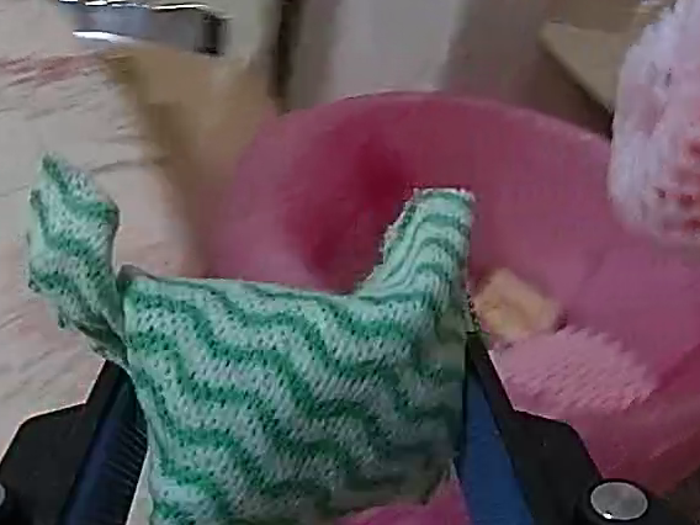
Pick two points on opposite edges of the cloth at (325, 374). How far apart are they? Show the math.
Actual size ≈ 5.0 cm
Edges: (103, 357), (463, 386)
Size in pixels = √((463 − 103)² + (386 − 357)²) = 361 px
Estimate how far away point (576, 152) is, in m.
0.409
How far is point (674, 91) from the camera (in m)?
0.168
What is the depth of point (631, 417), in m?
0.225
